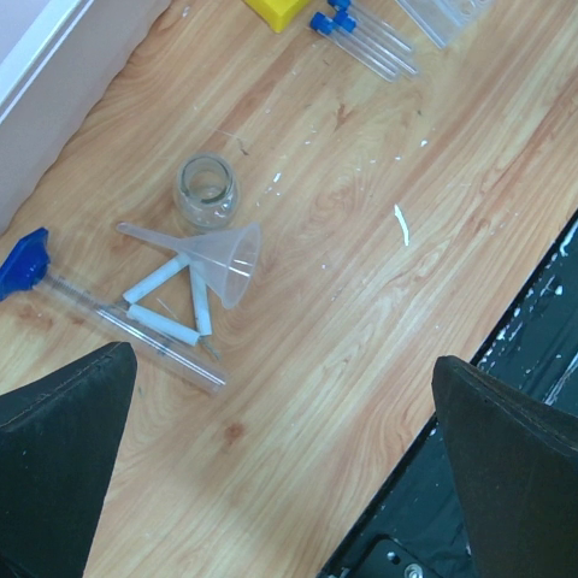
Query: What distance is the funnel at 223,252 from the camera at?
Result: 0.355 metres
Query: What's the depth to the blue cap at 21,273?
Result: 0.342 metres
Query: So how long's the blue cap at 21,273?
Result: 0.055 metres
